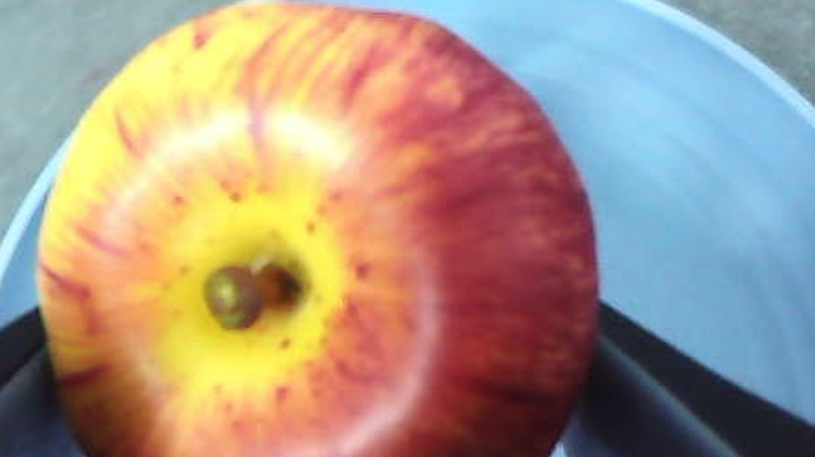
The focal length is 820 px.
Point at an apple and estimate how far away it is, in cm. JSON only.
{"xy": [318, 275], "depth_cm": 9.7}
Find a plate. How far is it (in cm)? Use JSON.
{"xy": [746, 230], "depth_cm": 19.6}
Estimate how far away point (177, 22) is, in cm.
22.2
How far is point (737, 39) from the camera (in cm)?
20.9
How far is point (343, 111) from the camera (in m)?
0.10
